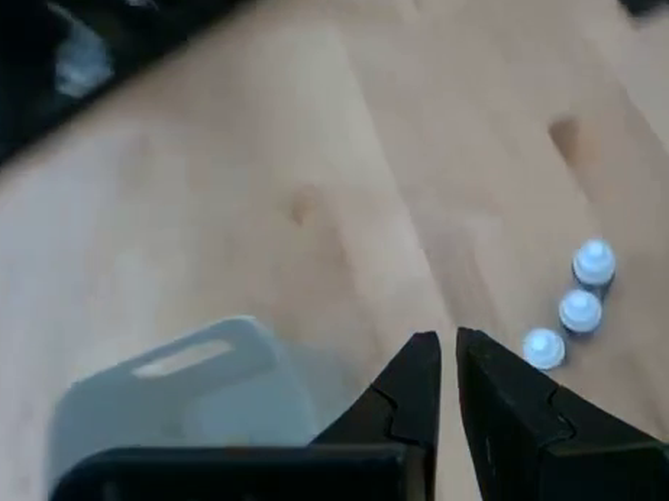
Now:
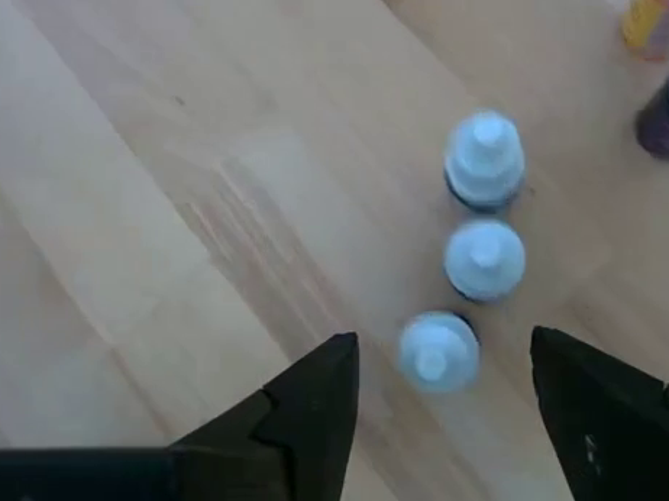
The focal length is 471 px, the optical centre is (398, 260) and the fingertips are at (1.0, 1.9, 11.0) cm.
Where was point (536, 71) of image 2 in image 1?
[643, 223]
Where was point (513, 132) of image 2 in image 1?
[609, 253]
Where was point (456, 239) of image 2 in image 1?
[568, 297]
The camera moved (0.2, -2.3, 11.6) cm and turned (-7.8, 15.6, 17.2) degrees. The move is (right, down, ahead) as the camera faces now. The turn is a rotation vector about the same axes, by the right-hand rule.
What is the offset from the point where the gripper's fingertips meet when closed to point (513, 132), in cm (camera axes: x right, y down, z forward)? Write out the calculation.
In image 1: (609, 253)
Lens distortion: small
Without the rotation = (609, 253) rotated by (7.8, -15.6, -17.2) degrees = (453, 151)
Disparity in x = 453 - 513 = -60 px
Pixels from centre = 453 - 398 = 55 px
Depth = (focal length * move right - pixels from centre * move ahead) / disparity = (471 * 0.2 - 55 * 11.6) / (-60) = (94.2 - 638) / (-60) = -543.8 / (-60) = 9.1 cm
Right of the camera = (x - centre x) * depth / focal length = (513 - 398) * 9.1 / 471 = 2.2 cm
Down from the camera = (y - centre y) * depth / focal length = (132 - 260) * 9.1 / 471 = -2.5 cm
Offset = (right, down, depth) - fingertips = (2.2, -2.5, 9.1) - (1.0, 1.9, 11.0) = (1.2, -4.4, -1.9) cm
Between the fingers? no
